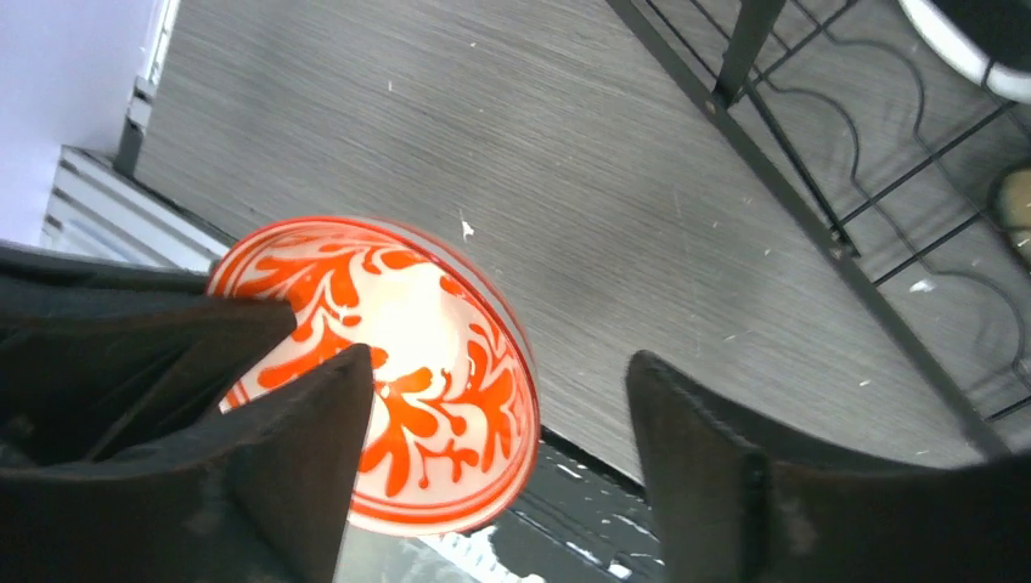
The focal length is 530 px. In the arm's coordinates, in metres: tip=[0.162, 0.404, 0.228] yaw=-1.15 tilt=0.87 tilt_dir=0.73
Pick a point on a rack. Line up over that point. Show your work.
Rack: at (874, 146)
Spot straight below the gripper: (508, 357)
Error right in the picture ≈ 0.146 m
Error up in the picture ≈ 0.094 m
Picture right, in the arm's axes = (cos(yaw), sin(yaw)) = (cos(-1.15), sin(-1.15)) = (0.408, -0.913)
Picture up, in the arm's axes = (-sin(yaw), cos(yaw)) = (0.913, 0.408)
Move = error right * picture right + error up * picture up = 0.146 * (0.408, -0.913) + 0.094 * (0.913, 0.408) = (0.145, -0.095) m
Goal = tip + move = (0.162, 0.404) + (0.145, -0.095) = (0.307, 0.309) m
Distance to move = sqrt(0.145^2 + (-0.095)^2) = 0.173 m
Lined up before moving (within 0.02 m)? 0.173 >= 0.02, so no
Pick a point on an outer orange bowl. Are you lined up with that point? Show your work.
Outer orange bowl: at (377, 286)
Spot straight below the gripper: (508, 357)
Error right in the picture ≈ -0.056 m
Error up in the picture ≈ 0.021 m
Picture right, in the arm's axes = (cos(yaw), sin(yaw)) = (cos(-1.15), sin(-1.15)) = (0.408, -0.913)
Picture up, in the arm's axes = (-sin(yaw), cos(yaw)) = (0.913, 0.408)
Move = error right * picture right + error up * picture up = -0.056 * (0.408, -0.913) + 0.021 * (0.913, 0.408) = (-0.004, 0.060) m
Goal = tip + move = (0.162, 0.404) + (-0.004, 0.060) = (0.158, 0.464) m
Distance to move = sqrt((-0.004)^2 + 0.060^2) = 0.060 m
Lined up (within 0.02 m)? 0.060 >= 0.02, so no
